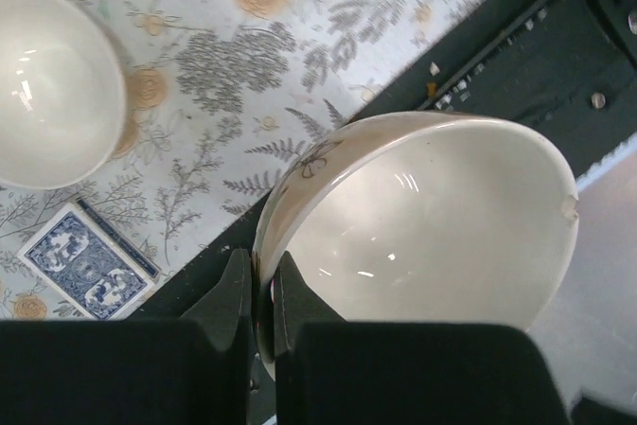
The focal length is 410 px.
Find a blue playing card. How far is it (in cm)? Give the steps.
Pixel: (69, 254)
Opposite edges: (45, 230), (126, 305)
Size in the image = √((126 − 45)² + (305 − 230)²) = 110 px
Real size ≈ 8.3 cm
Distance from the camera = focal length × real size / size in the image = 410 × 8.3 / 110 = 30.9 cm
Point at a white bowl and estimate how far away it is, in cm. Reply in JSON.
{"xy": [25, 86], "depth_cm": 28.1}
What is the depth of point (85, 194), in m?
0.31
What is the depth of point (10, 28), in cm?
25.1
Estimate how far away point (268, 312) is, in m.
0.11
